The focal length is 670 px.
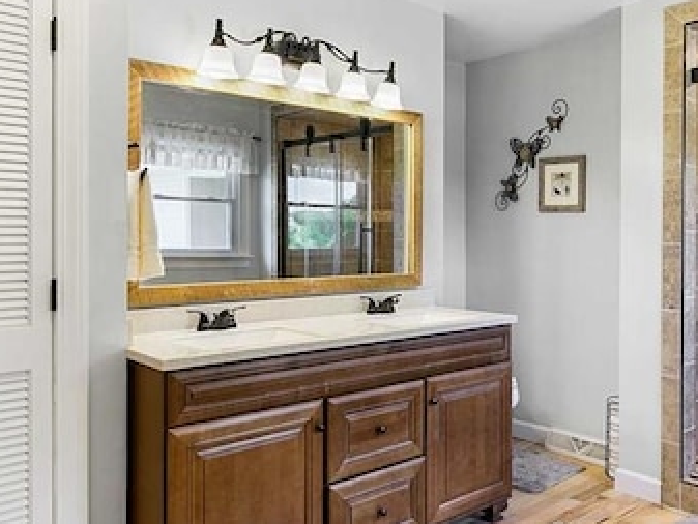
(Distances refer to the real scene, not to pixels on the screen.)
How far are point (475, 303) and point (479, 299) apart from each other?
0.15 ft

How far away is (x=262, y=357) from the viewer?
7.39ft

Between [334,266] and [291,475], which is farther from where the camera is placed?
[334,266]

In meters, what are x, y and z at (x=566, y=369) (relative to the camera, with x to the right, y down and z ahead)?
(1.34, 0.66, 4.01)

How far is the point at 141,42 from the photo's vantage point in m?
2.58

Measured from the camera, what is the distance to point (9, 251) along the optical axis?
2.09 metres

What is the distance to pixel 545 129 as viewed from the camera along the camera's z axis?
4.04 meters

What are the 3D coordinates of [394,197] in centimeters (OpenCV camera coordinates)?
(24, -32, 338)

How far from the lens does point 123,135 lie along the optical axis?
7.43 ft

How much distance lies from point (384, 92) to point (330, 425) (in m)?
1.56

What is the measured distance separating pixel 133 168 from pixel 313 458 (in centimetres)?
121

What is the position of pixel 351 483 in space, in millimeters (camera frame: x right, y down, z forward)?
(18, 800, 2478)

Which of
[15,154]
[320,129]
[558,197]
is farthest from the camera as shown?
[558,197]

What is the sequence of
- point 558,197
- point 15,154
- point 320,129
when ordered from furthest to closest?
point 558,197, point 320,129, point 15,154

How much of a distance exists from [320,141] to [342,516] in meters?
1.59

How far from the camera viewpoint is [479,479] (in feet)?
9.55

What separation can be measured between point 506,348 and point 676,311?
34.0 inches

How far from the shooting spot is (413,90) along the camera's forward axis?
11.1ft

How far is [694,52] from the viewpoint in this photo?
3.05 metres

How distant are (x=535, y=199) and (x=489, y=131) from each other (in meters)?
0.59

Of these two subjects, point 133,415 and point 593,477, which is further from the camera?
point 593,477

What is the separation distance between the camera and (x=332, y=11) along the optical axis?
3.07 meters
